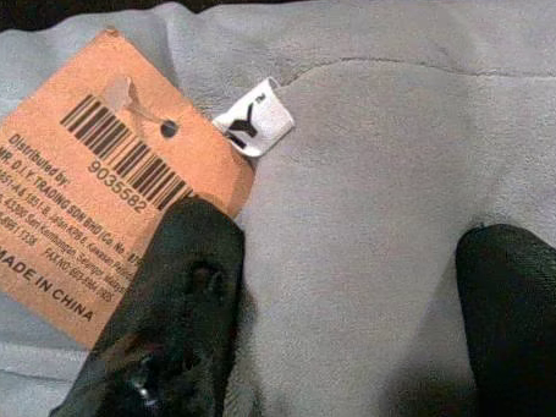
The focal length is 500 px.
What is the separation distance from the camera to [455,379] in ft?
0.291

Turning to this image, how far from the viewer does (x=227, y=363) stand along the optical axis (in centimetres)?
8.0

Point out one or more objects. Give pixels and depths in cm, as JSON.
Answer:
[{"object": "orange barcode tag", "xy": [80, 198], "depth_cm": 9.2}]

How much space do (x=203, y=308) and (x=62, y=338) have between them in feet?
0.131

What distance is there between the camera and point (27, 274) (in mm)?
90

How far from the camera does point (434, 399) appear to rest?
87 millimetres

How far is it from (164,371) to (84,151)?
4.8cm

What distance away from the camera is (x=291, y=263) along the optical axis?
0.293 feet

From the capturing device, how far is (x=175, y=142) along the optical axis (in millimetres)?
98

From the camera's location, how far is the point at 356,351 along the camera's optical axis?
8.6cm

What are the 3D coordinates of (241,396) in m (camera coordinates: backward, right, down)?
(-0.087, -0.006, 0.033)

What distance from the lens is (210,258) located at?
81 mm

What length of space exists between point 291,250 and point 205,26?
0.159 ft

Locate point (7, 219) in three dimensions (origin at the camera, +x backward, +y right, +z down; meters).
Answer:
(-0.088, -0.047, 0.002)

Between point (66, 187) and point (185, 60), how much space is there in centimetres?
3.3
